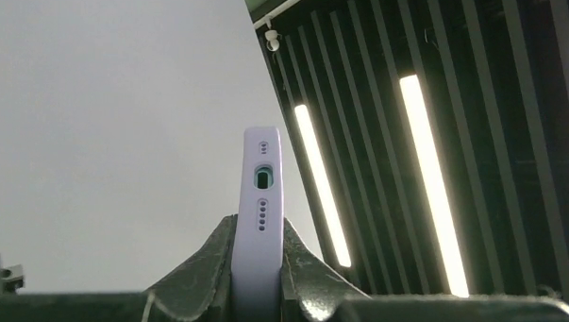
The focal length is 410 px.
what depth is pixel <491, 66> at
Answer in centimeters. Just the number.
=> 173.5
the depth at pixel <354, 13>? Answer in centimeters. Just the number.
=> 221.9
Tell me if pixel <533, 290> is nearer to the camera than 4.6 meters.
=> yes
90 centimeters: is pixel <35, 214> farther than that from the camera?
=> no
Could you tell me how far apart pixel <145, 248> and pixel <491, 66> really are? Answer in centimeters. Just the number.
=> 157.7
